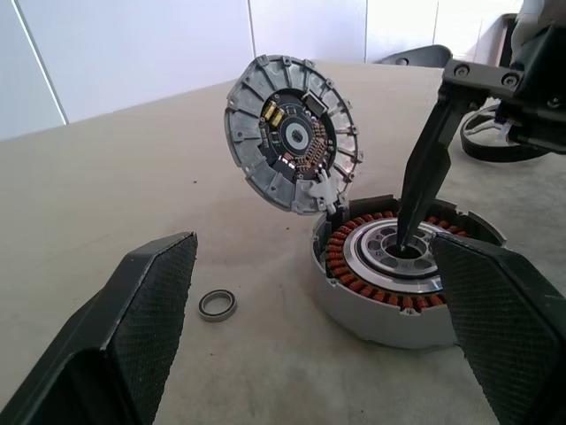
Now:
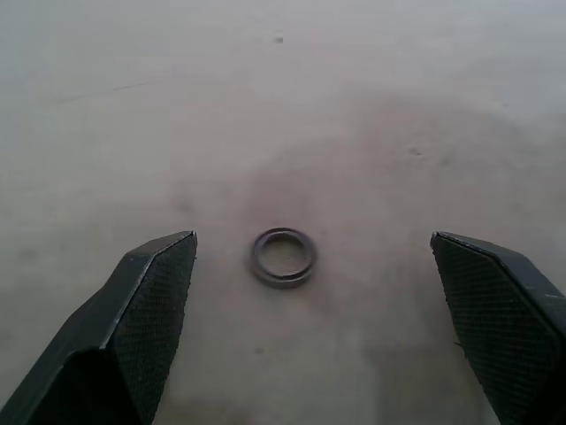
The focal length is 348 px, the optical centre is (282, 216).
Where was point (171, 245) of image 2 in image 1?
on the gripper
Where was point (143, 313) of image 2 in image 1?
on the gripper
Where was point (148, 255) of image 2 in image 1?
on the gripper
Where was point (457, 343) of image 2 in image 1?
on the gripper
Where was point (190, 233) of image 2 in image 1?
on the gripper
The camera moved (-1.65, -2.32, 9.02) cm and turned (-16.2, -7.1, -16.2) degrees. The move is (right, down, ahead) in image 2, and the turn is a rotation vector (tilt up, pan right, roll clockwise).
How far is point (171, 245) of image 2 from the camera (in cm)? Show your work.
Match in image 1: it moves with the camera, so can't triangulate
Estimated depth: about 8.3 cm
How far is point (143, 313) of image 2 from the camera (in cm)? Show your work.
Match in image 1: it moves with the camera, so can't triangulate
Estimated depth: about 6.8 cm
